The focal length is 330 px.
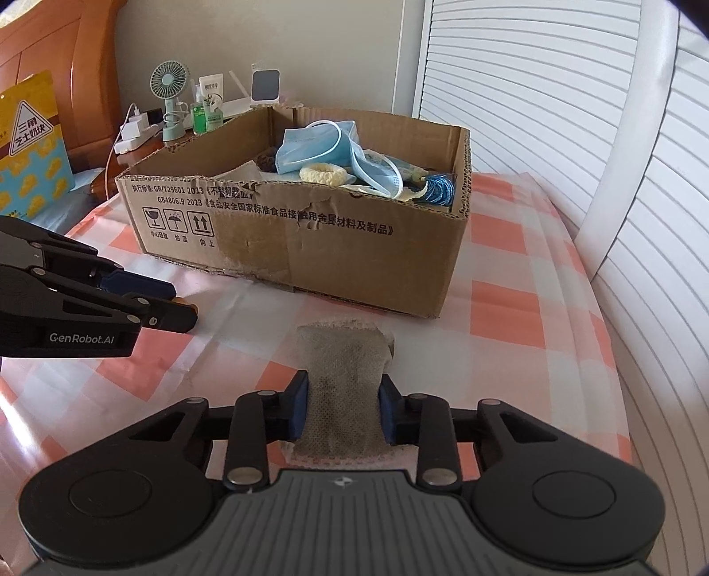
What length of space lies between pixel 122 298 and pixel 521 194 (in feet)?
1.404

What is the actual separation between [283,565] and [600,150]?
45.8cm

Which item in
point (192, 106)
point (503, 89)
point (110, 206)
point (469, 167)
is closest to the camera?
point (469, 167)

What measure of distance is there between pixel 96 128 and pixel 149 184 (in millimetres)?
730

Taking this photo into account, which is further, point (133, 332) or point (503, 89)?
point (503, 89)

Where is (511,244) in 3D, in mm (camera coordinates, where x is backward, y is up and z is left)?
(-278, 56, -157)

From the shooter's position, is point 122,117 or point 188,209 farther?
point 122,117

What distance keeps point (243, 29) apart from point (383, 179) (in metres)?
0.819

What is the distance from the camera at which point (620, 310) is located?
0.831 ft

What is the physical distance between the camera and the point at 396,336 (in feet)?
0.654

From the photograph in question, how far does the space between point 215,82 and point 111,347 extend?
2.230ft

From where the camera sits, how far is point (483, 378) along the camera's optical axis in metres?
0.177

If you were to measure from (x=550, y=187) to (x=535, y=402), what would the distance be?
1.214 feet

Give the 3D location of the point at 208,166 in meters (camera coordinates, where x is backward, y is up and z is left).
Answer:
(-0.304, 0.143, 0.140)

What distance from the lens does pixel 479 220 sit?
30.3 cm

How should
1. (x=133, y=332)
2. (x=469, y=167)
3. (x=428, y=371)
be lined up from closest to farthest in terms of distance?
(x=133, y=332) → (x=428, y=371) → (x=469, y=167)

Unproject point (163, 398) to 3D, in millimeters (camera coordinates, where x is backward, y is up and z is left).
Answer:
(-162, -54, 102)

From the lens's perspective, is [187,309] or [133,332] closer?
[133,332]

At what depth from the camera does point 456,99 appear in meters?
0.616

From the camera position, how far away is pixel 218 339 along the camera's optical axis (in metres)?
0.194

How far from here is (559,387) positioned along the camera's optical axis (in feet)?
0.553

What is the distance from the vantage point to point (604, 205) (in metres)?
0.257

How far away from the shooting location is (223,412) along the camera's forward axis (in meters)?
0.089
